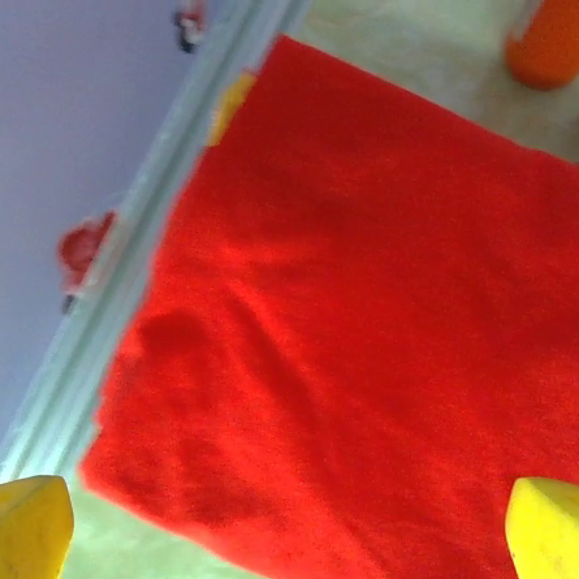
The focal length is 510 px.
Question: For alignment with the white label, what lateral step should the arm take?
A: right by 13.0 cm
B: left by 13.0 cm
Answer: A

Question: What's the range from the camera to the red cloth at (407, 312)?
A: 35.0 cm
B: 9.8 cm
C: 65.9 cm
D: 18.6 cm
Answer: D

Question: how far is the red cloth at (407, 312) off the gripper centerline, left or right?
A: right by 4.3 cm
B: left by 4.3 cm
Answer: A

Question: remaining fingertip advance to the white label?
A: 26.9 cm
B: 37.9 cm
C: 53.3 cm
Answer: A

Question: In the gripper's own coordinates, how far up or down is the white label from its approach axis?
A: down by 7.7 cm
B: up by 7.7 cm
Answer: B

